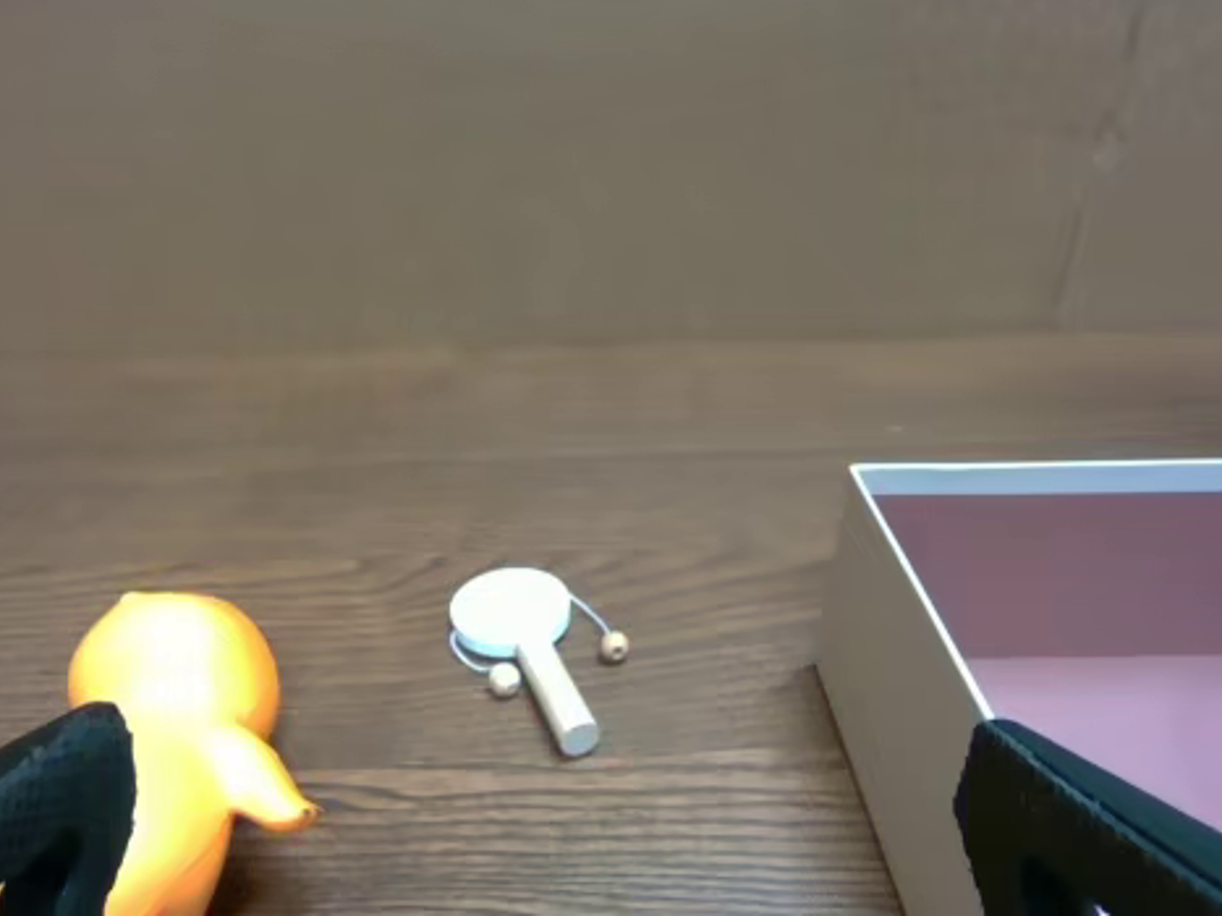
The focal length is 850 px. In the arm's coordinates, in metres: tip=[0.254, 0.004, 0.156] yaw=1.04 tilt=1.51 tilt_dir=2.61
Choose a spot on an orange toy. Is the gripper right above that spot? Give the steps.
Orange toy: at (174, 658)
Going straight down, the gripper lands: below the image
Offset right in the image: about -0.120 m
Offset up in the image: about 0.130 m
Image right, in the arm's axes = (cos(yaw), sin(yaw)) = (cos(1.04), sin(1.04)) = (0.506, 0.862)
Image up, in the arm's axes = (-sin(yaw), cos(yaw)) = (-0.862, 0.506)
Move = offset right * image right + offset up * image up = -0.120 * (0.506, 0.862) + 0.130 * (-0.862, 0.506) = (-0.173, -0.038) m
Target = tip + move = (0.254, 0.004) + (-0.173, -0.038) = (0.081, -0.034) m
Length of the move = sqrt((-0.173)^2 + (-0.038)^2) = 0.177 m
Lined up (within 0.02 m)? 0.177 >= 0.02, so no
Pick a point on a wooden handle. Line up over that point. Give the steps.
Wooden handle: at (563, 707)
Going straight down, the gripper lands: below the image
Offset right in the image: about 0.001 m
Offset up in the image: about 0.149 m
Image right, in the arm's axes = (cos(yaw), sin(yaw)) = (cos(1.04), sin(1.04)) = (0.506, 0.862)
Image up, in the arm's axes = (-sin(yaw), cos(yaw)) = (-0.862, 0.506)
Move = offset right * image right + offset up * image up = 0.001 * (0.506, 0.862) + 0.149 * (-0.862, 0.506) = (-0.128, 0.076) m
Target = tip + move = (0.254, 0.004) + (-0.128, 0.076) = (0.126, 0.080) m
Length of the move = sqrt((-0.128)^2 + 0.076^2) = 0.149 m
Already lined up (within 0.02 m)? 0.149 >= 0.02, so no
